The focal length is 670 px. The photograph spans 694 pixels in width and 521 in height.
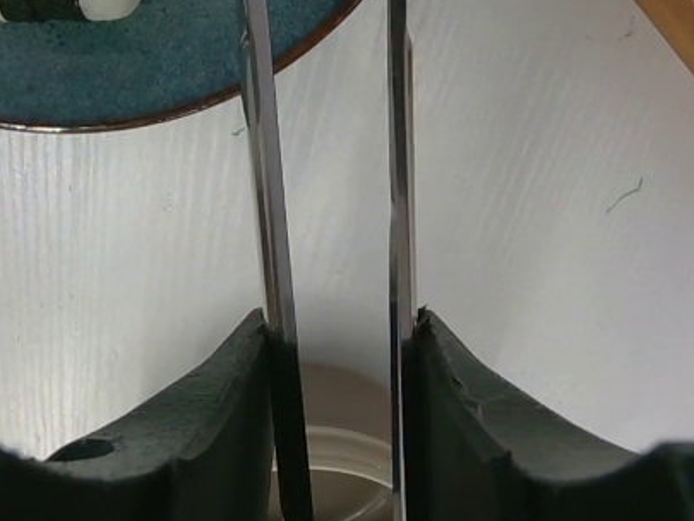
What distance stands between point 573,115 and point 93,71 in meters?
0.150

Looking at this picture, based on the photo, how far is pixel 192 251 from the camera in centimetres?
23.6

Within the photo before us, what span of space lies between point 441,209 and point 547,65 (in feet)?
0.194

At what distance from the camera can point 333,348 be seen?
264 millimetres

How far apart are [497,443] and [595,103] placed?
17.4cm

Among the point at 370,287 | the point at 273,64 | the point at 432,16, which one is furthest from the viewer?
the point at 370,287

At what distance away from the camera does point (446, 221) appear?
23.8cm

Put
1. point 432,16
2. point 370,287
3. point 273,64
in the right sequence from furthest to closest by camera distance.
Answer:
point 370,287
point 432,16
point 273,64

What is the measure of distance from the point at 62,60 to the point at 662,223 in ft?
0.687

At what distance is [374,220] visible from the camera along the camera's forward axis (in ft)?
0.772

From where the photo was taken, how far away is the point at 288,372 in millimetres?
124

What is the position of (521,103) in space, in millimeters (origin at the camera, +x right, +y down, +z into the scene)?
(57, -51, 217)

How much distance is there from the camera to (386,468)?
0.231 meters

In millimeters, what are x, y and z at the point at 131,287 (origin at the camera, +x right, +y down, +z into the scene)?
(-78, 9, 241)

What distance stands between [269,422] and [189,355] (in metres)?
0.170

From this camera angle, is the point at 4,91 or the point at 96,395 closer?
the point at 4,91

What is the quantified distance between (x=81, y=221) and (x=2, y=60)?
0.063 m

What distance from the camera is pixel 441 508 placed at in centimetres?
8.0

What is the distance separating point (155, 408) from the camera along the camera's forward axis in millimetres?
91

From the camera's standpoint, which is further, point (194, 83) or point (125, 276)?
point (125, 276)

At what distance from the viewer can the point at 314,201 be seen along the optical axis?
0.230m

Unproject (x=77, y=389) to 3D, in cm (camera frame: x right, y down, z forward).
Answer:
(-10.6, 5.1, 26.4)

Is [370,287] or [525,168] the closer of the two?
[525,168]
